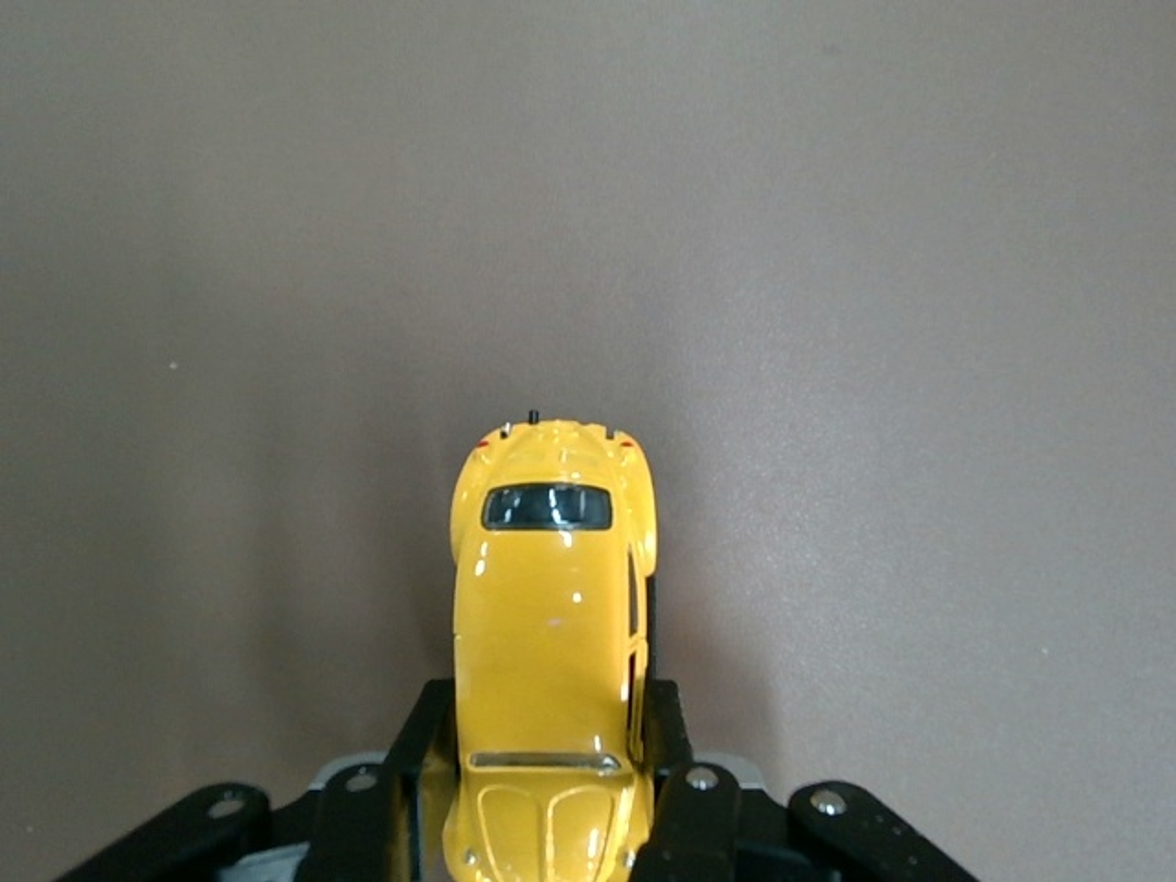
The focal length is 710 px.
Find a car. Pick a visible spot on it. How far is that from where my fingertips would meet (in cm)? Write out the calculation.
Where the fingertips would meet: at (549, 718), depth ≈ 16.4 cm
Car: at (554, 515), depth ≈ 13.9 cm
Forward = object depth - fingertip depth = 13.9 - 16.4 = -2.5 cm
Right of the fingertips ≈ 0.3 cm
Down from the fingertips ≈ -4.9 cm
Distance = sqrt(forward^2 + right^2 + down^2) = sqrt((-2.5)^2 + 0.3^2 + (-4.9)^2) = 5.5 cm
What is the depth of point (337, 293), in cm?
18.0
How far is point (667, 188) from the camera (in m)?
0.178
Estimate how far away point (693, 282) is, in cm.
17.5
